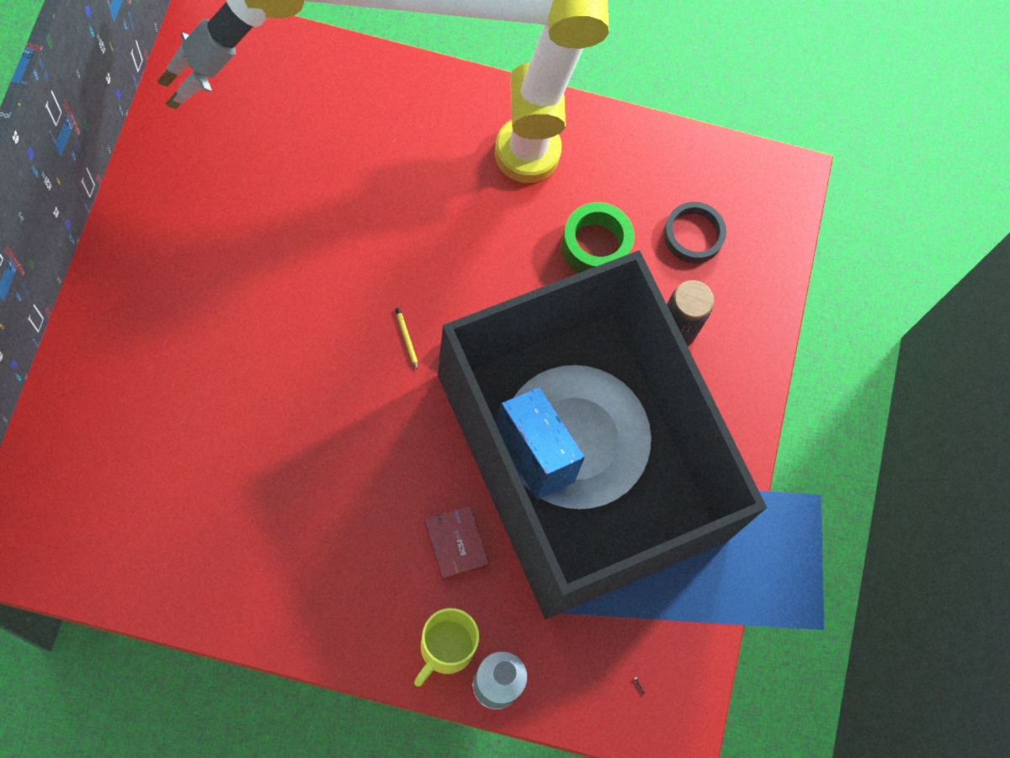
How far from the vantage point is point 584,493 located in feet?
6.715

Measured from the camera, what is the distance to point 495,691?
183.7cm

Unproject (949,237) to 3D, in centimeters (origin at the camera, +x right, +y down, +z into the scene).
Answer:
(95.1, -30.3, 297.1)

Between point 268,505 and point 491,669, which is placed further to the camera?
point 268,505

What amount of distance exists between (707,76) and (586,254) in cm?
108.0

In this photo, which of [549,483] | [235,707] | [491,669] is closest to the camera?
[491,669]

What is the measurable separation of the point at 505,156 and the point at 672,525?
2.071 feet

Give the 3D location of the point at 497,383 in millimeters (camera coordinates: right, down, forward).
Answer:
(-11, 7, 2102)

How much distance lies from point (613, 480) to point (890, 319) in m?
1.095

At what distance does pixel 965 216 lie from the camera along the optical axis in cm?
299.0

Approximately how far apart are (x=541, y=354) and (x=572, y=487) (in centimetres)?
21.3

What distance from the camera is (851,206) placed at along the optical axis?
2.976m

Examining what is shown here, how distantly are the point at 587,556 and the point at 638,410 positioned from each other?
0.234m

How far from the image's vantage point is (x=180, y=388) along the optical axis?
6.773 ft

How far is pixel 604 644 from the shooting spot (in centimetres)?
199.6

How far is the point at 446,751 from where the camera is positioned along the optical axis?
2.561m

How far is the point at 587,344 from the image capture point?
6.997 ft

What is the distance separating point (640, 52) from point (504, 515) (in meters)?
1.427

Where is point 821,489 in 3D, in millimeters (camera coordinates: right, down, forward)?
(632, 221, 2774)

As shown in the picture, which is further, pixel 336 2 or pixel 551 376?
pixel 551 376

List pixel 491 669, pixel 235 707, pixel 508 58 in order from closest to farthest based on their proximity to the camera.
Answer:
pixel 491 669 → pixel 235 707 → pixel 508 58

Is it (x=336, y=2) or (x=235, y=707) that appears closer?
(x=336, y=2)

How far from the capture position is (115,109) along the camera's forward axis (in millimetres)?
2136
